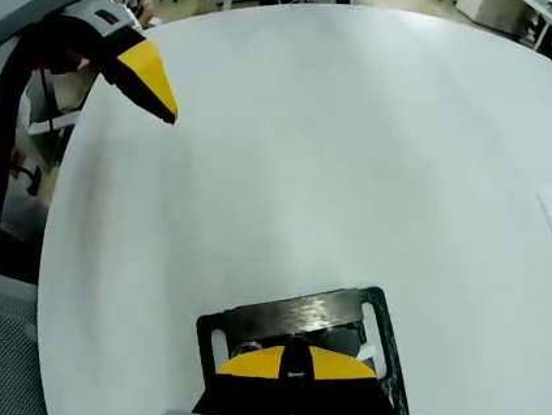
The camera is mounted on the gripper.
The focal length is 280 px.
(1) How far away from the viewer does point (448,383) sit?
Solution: ~6 inches.
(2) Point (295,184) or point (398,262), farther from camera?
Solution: Point (295,184).
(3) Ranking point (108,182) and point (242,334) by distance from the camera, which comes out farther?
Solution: Point (108,182).
